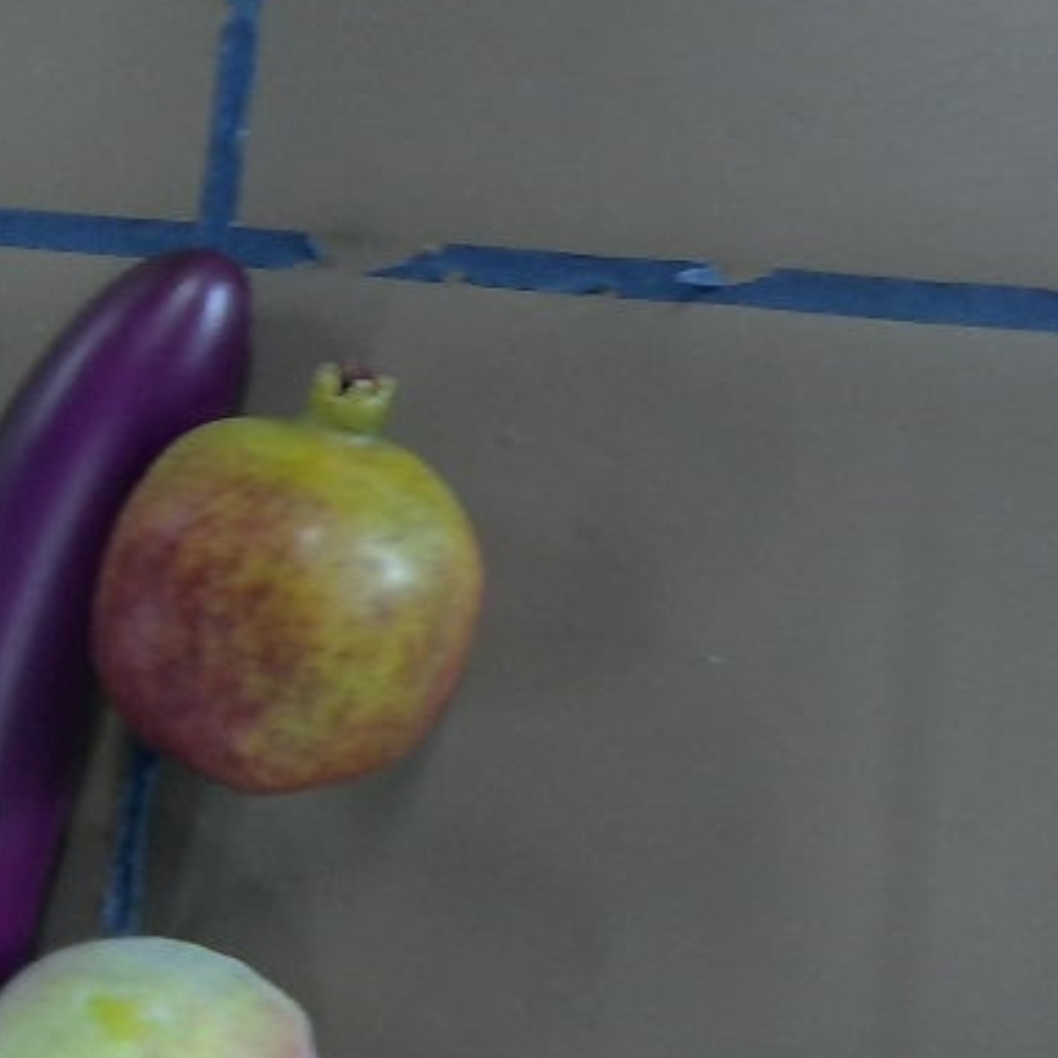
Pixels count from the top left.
<question>Give your best guess for how wide the fruit @ (286, 607) is.
[A] 5 centimetres [B] 17 centimetres [C] 8 centimetres [D] 11 centimetres</question>
<answer>[C] 8 centimetres</answer>
